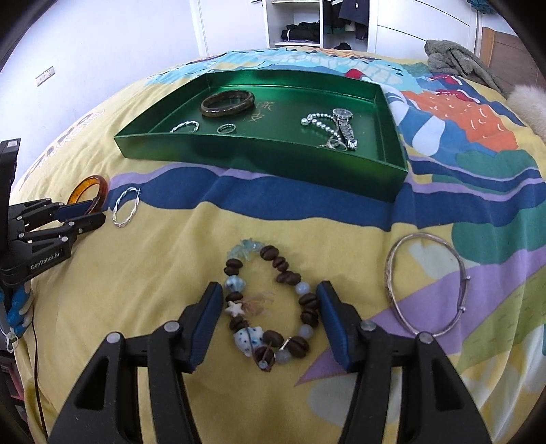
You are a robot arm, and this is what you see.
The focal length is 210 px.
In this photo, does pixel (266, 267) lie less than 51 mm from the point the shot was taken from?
No.
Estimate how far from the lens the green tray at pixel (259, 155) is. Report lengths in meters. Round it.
Approximately 0.15 m.
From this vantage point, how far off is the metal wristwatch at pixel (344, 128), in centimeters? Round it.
Approximately 19 cm.
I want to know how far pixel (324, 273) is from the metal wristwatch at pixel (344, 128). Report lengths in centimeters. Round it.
Approximately 16 cm.
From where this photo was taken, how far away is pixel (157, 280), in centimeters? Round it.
Approximately 12 cm.
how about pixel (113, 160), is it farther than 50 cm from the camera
No.
